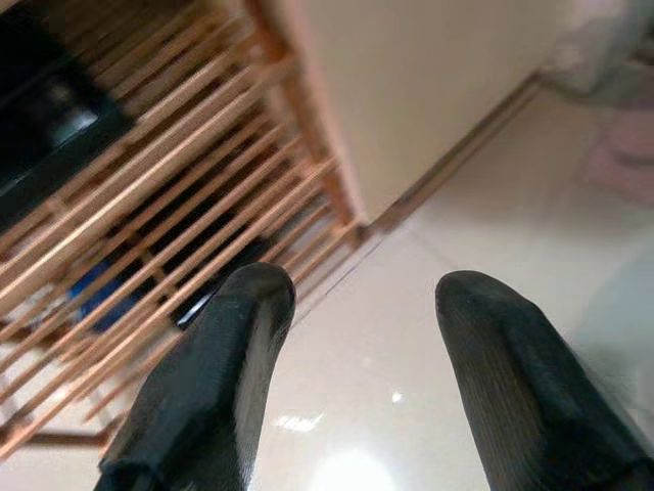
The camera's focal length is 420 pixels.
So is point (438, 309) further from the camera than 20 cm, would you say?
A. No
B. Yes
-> A
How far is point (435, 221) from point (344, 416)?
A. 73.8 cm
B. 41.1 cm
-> B
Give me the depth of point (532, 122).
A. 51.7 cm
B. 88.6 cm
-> B
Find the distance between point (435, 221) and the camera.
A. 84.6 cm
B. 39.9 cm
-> A
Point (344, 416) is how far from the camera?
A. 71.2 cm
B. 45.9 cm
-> A
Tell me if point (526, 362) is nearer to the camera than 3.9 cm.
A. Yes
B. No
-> B
